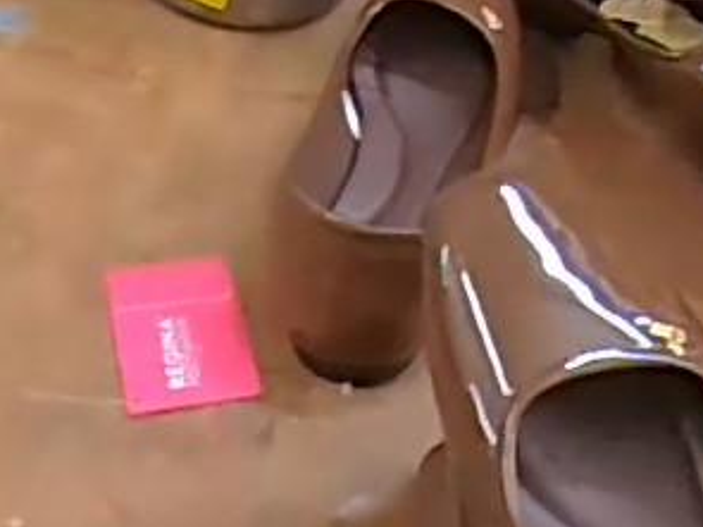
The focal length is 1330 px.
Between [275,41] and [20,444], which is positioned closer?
[20,444]

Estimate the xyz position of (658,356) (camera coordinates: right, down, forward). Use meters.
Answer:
(0.089, 0.027, 0.391)

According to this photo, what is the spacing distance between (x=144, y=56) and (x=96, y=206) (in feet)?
0.346

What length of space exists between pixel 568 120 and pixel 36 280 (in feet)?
0.881

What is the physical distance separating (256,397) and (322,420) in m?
0.028

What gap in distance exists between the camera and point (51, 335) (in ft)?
1.724

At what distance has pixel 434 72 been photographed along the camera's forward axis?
25.07 inches

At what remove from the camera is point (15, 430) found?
500 mm

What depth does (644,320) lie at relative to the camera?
39.5 centimetres

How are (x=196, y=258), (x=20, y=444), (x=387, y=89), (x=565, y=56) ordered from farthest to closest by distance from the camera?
(x=565, y=56), (x=387, y=89), (x=196, y=258), (x=20, y=444)

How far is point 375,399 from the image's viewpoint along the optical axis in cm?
52.4

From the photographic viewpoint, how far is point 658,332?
1.284ft

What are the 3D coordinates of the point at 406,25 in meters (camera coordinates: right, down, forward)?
(0.027, -0.117, 0.649)

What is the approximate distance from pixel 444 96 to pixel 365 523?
225 millimetres

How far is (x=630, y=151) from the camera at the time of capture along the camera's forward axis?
2.086 ft

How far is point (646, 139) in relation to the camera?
0.642 meters

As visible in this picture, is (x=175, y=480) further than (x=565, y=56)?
No

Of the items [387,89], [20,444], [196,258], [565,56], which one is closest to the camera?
[20,444]

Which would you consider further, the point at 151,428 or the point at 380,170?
the point at 380,170

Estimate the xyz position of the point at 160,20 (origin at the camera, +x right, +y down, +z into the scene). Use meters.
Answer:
(-0.096, -0.123, 0.663)

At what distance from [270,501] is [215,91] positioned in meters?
0.218

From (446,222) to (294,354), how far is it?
0.454ft

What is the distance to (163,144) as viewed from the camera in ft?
1.958
